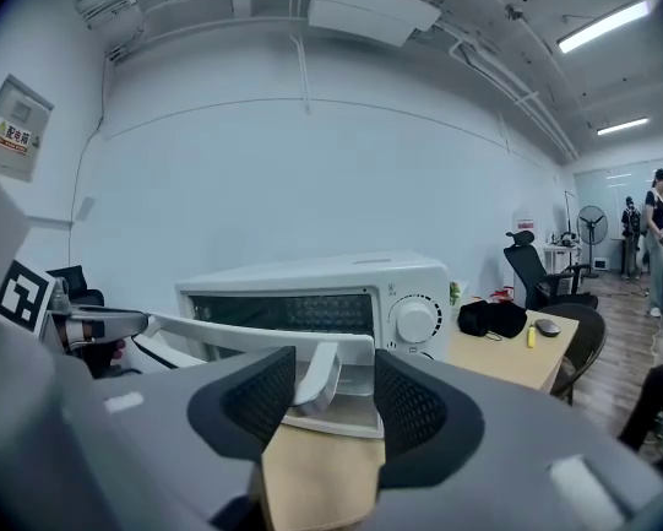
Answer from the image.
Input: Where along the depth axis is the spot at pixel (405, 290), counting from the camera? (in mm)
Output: 171
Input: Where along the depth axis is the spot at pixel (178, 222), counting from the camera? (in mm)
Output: 938
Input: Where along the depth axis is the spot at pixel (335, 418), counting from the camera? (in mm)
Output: 238
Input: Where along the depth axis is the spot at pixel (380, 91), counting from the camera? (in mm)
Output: 1153
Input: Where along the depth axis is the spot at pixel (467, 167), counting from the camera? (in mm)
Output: 1386
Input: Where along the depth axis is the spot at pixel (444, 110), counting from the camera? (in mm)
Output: 1304
